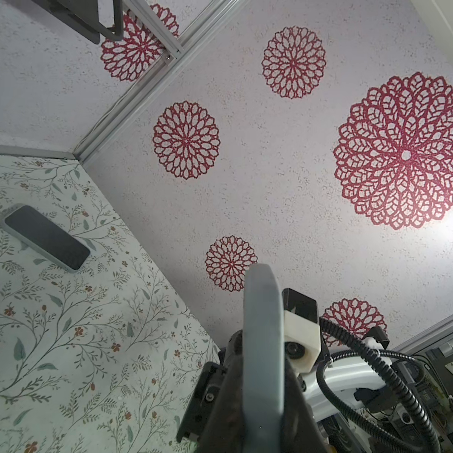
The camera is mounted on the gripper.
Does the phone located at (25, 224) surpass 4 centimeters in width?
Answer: Yes
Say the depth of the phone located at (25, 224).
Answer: ~48.1 centimeters
